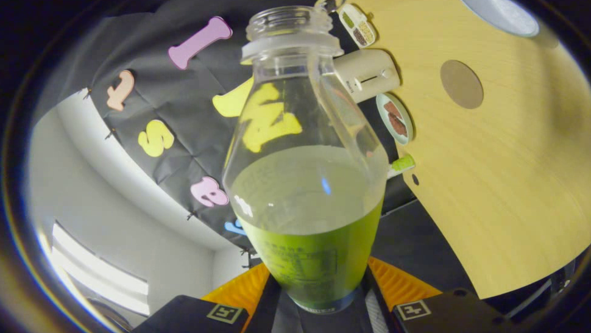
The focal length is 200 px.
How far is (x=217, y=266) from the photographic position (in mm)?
1718

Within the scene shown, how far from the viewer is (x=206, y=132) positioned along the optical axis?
2.807 ft

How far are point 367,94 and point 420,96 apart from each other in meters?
0.147

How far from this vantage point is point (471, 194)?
1.075 feet

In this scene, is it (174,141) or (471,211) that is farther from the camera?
(174,141)

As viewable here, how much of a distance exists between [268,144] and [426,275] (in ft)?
3.544

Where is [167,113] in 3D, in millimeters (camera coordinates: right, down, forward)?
(-636, -300, 777)

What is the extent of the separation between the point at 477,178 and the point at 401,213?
80.5 centimetres

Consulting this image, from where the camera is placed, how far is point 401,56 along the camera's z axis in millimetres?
351

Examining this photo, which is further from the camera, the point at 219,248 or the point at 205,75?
the point at 219,248

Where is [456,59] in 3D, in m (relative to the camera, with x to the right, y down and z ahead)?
(0.248, -0.210, 0.186)

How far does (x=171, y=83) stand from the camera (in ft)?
2.221

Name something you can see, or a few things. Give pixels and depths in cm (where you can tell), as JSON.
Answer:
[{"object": "cup", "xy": [494, 3]}, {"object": "round brown coaster", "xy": [461, 83], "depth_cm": 21.2}, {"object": "green-tipped stub", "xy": [401, 164], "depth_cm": 62.1}, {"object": "bottle", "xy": [307, 160], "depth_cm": 5.7}]

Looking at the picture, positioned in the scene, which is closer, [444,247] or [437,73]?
[437,73]

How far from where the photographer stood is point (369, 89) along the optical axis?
39.9 cm

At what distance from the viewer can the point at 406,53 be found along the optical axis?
0.325 m

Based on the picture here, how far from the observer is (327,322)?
78.6cm

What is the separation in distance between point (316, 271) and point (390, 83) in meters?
0.480
